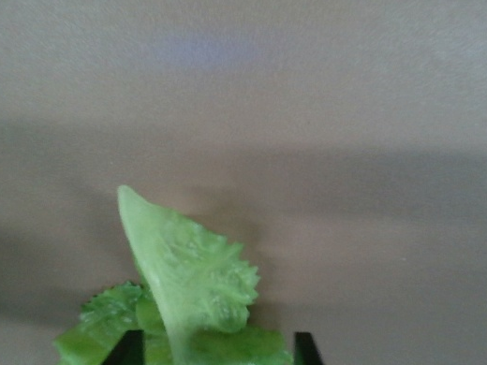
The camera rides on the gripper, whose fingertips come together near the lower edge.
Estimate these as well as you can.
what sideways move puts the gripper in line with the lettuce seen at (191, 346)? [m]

left by 0.012

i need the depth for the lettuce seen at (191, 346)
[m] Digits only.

0.154

